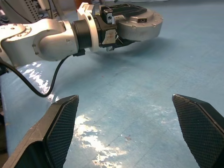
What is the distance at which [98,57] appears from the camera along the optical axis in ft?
1.017

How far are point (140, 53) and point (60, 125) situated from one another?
0.241m

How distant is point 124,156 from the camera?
0.452ft

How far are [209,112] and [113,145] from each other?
0.345 feet

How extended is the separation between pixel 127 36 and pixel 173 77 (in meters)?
0.107

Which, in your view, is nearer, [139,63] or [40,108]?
[40,108]

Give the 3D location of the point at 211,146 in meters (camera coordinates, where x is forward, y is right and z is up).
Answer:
(0.065, 0.047, -0.029)

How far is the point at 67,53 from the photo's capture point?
230mm

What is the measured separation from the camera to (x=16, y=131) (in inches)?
7.85

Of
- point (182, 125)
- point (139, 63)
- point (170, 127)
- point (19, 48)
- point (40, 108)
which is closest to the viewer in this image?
point (182, 125)

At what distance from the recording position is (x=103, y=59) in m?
0.296

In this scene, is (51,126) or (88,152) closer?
(51,126)

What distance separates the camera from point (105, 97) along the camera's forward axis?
0.681 ft

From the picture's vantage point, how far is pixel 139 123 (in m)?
0.161

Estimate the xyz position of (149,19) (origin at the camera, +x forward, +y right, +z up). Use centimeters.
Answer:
(24.4, 6.8, 11.4)

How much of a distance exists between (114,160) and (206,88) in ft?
0.476

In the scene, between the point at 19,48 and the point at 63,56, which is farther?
the point at 63,56

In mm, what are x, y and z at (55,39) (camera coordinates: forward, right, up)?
(208, -82, 67)

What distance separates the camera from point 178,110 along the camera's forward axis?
97mm

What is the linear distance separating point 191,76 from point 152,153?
0.424 feet

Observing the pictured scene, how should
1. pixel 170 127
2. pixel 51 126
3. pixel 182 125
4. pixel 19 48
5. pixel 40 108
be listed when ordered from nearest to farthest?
pixel 51 126
pixel 182 125
pixel 170 127
pixel 19 48
pixel 40 108

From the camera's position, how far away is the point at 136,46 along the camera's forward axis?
0.306 metres

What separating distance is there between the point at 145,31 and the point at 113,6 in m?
0.068
